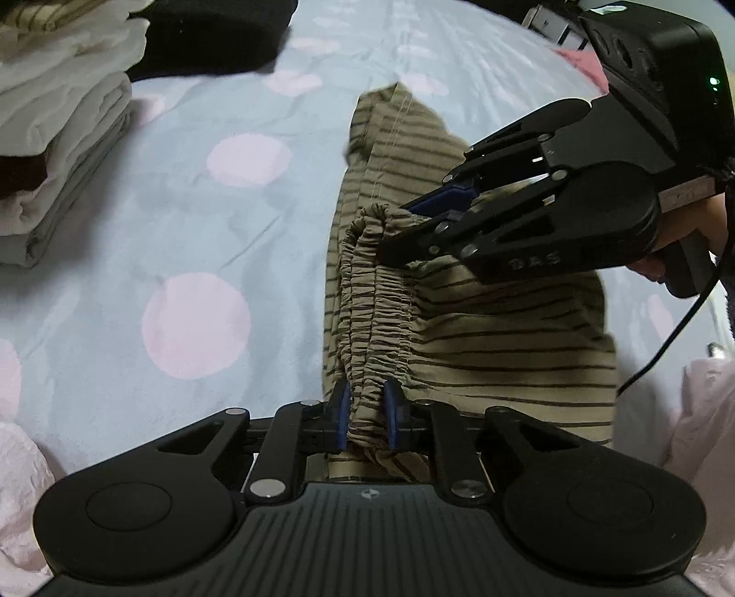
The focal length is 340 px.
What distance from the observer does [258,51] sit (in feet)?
0.982

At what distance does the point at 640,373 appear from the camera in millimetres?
268

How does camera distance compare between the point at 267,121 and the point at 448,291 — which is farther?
the point at 267,121

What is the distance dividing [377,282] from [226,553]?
0.164m

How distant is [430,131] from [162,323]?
0.240 metres

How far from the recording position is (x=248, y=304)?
0.208 metres

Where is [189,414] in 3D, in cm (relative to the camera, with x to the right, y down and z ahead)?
(-10.2, 6.2, 17.1)

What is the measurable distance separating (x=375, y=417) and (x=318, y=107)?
30.8cm

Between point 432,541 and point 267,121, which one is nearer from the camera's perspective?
point 432,541

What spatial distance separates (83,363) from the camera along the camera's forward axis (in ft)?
0.532

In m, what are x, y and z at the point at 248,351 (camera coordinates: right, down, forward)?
(-0.072, 0.027, 0.196)

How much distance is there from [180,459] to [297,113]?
33.1 centimetres

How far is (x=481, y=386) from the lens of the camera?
17.1 cm

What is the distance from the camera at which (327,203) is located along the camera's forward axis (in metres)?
0.257

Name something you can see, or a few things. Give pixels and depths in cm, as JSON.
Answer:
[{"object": "polka-dot bedsheet", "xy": [193, 221], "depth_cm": 22.4}]

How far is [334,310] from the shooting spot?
0.667ft

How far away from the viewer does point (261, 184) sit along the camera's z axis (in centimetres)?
25.2

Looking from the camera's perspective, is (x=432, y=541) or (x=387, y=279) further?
(x=387, y=279)
